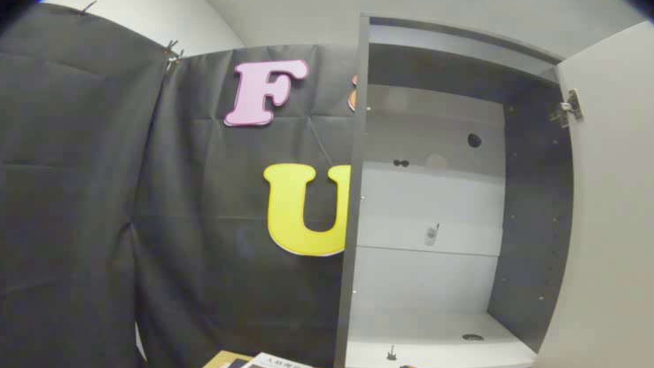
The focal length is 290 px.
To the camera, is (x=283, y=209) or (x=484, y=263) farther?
(x=283, y=209)

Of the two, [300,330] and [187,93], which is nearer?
[300,330]

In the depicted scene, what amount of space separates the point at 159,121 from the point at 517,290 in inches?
50.82

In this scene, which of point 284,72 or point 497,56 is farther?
point 284,72

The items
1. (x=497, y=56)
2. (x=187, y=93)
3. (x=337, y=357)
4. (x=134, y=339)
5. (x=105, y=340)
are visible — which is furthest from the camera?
(x=187, y=93)

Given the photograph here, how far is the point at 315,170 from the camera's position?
0.901m

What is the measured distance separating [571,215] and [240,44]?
3.027m

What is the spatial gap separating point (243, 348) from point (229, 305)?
183 mm

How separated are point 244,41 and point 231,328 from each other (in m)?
2.845

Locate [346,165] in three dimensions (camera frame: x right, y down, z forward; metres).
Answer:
(0.062, -0.068, 0.894)

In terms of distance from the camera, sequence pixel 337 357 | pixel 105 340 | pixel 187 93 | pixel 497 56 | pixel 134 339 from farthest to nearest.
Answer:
pixel 187 93, pixel 134 339, pixel 105 340, pixel 497 56, pixel 337 357

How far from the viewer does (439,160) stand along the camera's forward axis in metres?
0.656

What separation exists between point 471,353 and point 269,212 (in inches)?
27.60

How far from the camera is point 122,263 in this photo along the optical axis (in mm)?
744

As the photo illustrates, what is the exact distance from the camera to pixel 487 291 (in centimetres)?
57.9

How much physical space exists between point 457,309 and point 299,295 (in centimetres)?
47.1

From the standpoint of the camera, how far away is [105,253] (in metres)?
0.692

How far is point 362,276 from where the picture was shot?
2.054 feet

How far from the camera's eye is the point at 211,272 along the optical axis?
829 mm

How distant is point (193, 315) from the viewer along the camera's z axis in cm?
80.1

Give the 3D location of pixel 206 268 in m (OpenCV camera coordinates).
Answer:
(-0.400, 0.298, 0.833)

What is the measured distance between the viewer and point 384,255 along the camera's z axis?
627 millimetres

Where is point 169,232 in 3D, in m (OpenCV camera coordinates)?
(-0.541, 0.164, 0.852)
